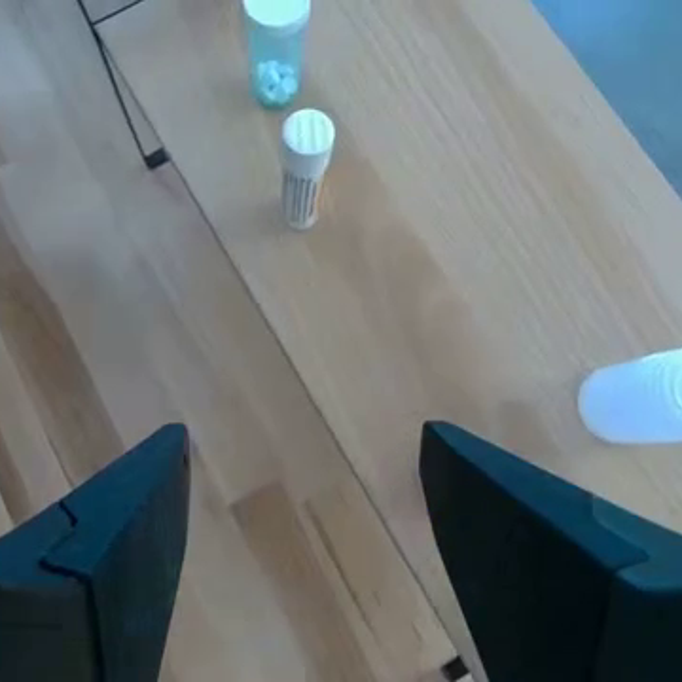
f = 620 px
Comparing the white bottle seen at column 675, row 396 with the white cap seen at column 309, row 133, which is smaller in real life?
The white cap
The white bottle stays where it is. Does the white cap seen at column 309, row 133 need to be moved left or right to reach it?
Right
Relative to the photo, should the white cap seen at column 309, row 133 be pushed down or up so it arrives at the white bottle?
Down
